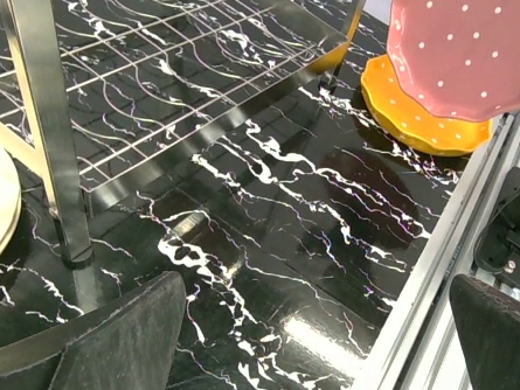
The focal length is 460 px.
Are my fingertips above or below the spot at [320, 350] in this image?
Above
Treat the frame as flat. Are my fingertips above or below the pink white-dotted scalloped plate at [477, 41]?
Below
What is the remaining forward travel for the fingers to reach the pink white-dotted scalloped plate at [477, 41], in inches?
15.5 inches
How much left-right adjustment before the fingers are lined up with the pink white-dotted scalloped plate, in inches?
Right: 6.5 inches
